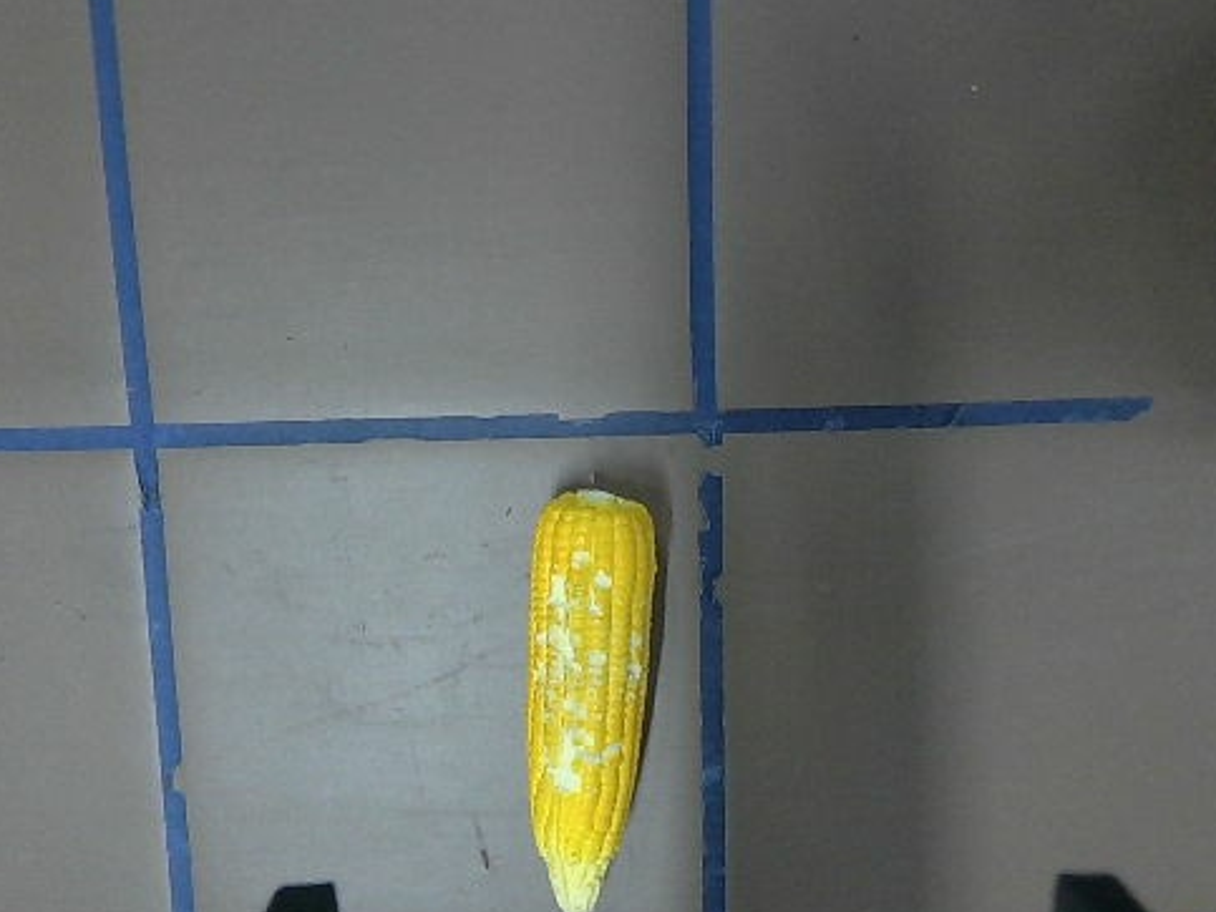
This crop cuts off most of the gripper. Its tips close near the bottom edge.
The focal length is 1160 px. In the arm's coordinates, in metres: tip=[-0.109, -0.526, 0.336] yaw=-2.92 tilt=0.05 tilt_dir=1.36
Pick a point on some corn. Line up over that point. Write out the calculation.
Corn: pixel (597, 540)
Where the gripper would land: (644, 516)
Offset right in the image ≈ -0.018 m
Offset up in the image ≈ -0.007 m
Image right, in the arm's axes = (cos(yaw), sin(yaw)) = (cos(-2.92), sin(-2.92)) = (-0.976, -0.220)
Image up, in the arm's axes = (-sin(yaw), cos(yaw)) = (0.220, -0.976)
Move = offset right × image right + offset up × image up = -0.018 × (-0.976, -0.220) + (-0.007) × (0.220, -0.976) = (0.016, 0.011) m
Target = tip + move = (-0.109, -0.526) + (0.016, 0.011) = (-0.093, -0.515) m
Length of the move = √(0.016² + 0.011²) = 0.019 m
Already lined up (within 0.02 m)? 0.019 < 0.02, so yes
